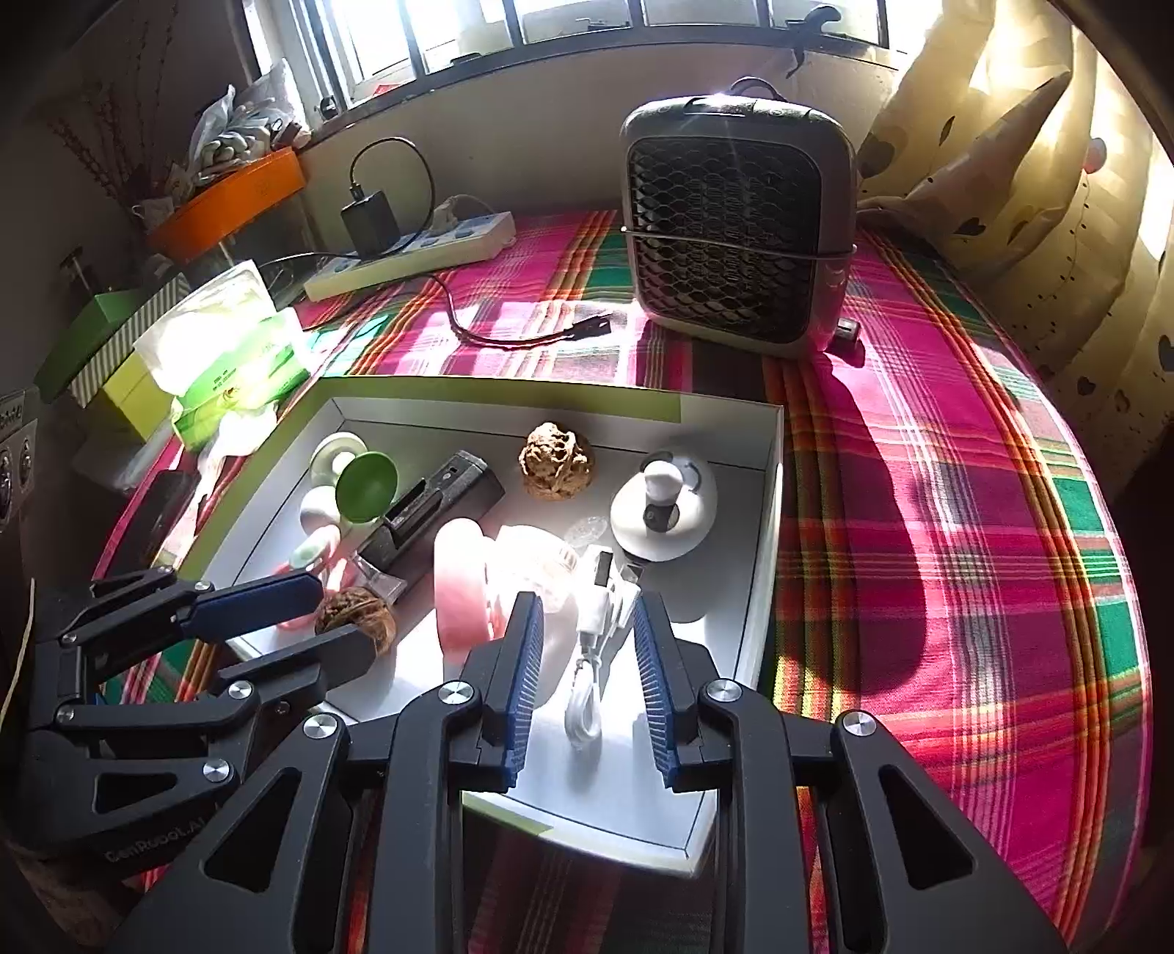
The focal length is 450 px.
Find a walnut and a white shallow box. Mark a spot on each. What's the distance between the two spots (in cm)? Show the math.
Walnut: at (556, 459), depth ~ 16.3 cm
White shallow box: at (605, 803), depth ~ 11.0 cm
Offset across the image ~ 10.4 cm
Depth offset = 16.3 - 11.0 = 5.3 cm
Straight-line distance = sqrt(offset across the image**2 + depth offset**2) = sqrt(10.4**2 + 5.3**2) = 11.7 cm
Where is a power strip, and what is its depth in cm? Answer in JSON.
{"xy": [475, 240], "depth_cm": 35.9}
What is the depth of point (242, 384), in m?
0.268
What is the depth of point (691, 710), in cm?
7.3
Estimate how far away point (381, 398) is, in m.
0.217
